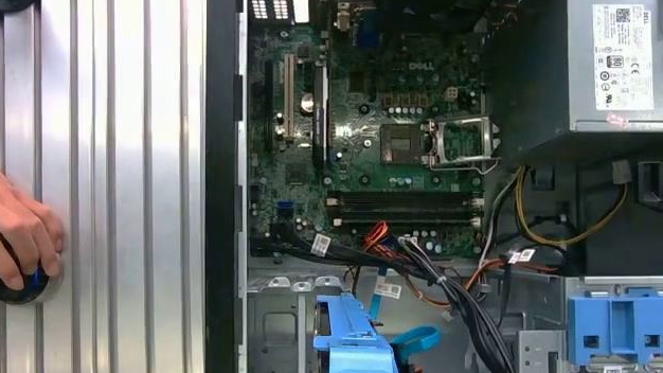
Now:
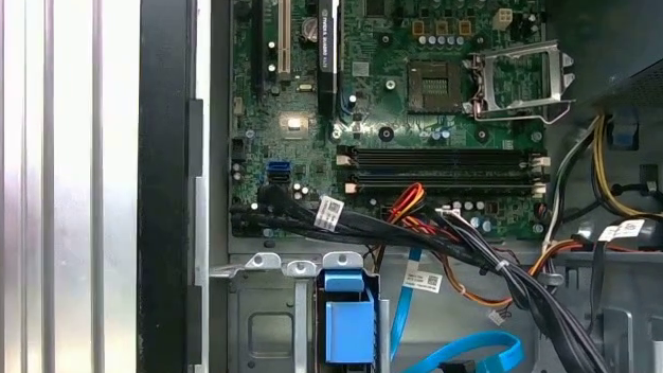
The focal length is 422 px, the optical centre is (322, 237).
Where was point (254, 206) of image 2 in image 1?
[267, 234]
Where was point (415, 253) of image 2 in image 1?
[383, 270]
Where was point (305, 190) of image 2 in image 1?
[304, 222]
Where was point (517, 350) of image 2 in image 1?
[432, 336]
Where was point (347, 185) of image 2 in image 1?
[335, 220]
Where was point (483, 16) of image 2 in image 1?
[437, 90]
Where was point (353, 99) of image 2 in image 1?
[339, 155]
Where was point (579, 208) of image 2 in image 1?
[511, 233]
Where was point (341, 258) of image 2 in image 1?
[327, 280]
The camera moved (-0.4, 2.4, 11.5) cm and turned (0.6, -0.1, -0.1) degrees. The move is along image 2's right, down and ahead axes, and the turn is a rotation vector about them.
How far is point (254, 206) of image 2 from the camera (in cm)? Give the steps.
Match in image 1: (267, 234)
Lens distortion: small
Corrected for the turn = (267, 234) rotated by (-0.6, 0.1, 0.1) degrees = (268, 238)
Disparity in y = 238 - 206 = 32 px
Pixels from centre = 238 - 237 = 1 px
Depth = (focal length * move down - pixels from centre * move ahead) / disparity = (422 * 2.4 - 1 * 11.5) / 32 = (1012.8 - 11.5) / 32 = 1001.3 / 32 = 31.3 cm
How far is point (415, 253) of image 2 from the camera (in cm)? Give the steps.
Match in image 1: (383, 270)
Lens distortion: small
Corrected for the turn = (383, 270) rotated by (-0.6, 0.1, 0.1) degrees = (384, 275)
Disparity in x = 384 - 415 = -31 px
Pixels from centre = 384 - 322 = 62 px
Depth = (focal length * move right - pixels from centre * move ahead) / disparity = (422 * (-0.4) - 62 * 11.5) / (-31) = (-168.8 - 713) / (-31) = -881.8 / (-31) = 28.4 cm
